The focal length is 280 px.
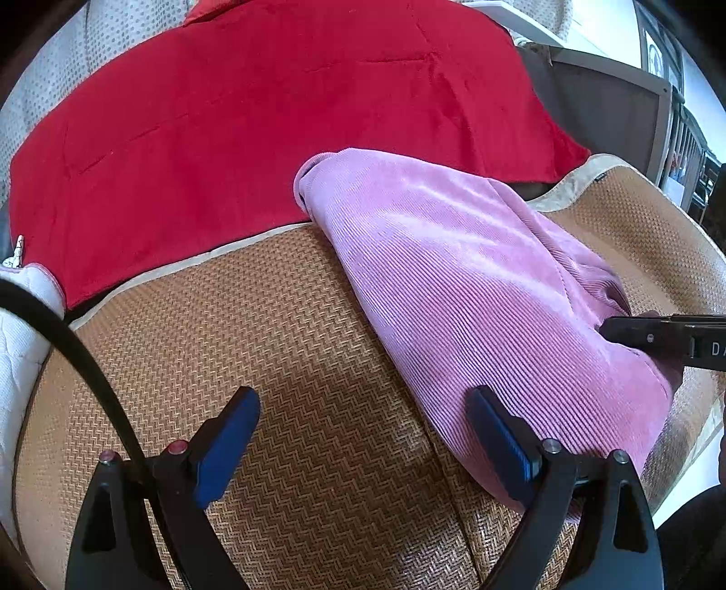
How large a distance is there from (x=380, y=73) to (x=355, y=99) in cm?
7.8

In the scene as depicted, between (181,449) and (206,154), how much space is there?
1.412 feet

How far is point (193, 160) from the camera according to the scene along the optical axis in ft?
1.084

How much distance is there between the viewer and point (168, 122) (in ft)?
0.972

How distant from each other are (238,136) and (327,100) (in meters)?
0.150

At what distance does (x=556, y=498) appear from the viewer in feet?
0.139

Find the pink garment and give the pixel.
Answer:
(453,254)

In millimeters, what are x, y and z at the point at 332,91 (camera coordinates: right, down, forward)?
(-43, -351, 344)

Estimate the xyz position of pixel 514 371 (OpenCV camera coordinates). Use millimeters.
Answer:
(69, 27, 108)

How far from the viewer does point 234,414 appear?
0.088 metres

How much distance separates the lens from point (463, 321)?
0.127m

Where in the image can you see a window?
(655, 57)

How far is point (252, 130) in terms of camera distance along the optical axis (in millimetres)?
341

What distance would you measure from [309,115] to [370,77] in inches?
5.11

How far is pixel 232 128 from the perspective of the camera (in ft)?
1.089

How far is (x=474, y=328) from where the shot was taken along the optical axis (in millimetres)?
123

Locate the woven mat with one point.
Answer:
(290, 345)
